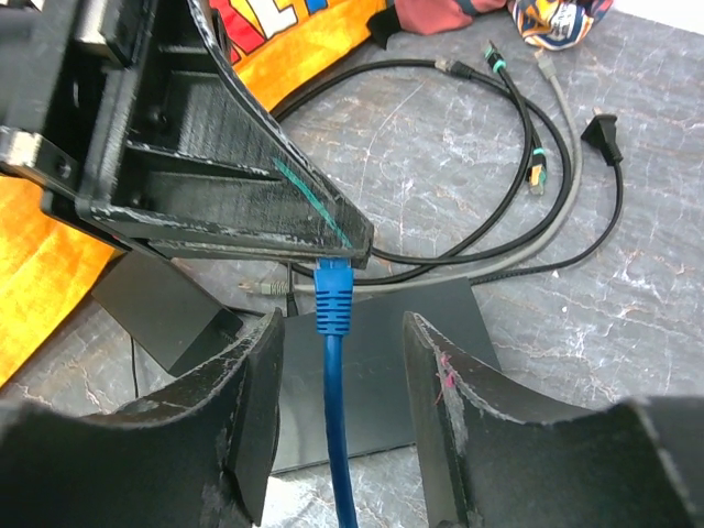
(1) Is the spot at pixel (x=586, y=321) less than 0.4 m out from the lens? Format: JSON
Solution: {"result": true}
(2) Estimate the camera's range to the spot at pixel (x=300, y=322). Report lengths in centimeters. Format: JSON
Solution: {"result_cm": 30}
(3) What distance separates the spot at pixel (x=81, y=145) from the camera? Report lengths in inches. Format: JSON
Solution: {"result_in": 5}
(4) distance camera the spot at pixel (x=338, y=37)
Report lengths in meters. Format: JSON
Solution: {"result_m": 0.44}
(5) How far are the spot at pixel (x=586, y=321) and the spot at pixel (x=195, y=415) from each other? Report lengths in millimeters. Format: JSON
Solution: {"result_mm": 301}
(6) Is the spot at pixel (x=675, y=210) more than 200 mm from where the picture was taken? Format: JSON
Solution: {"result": true}
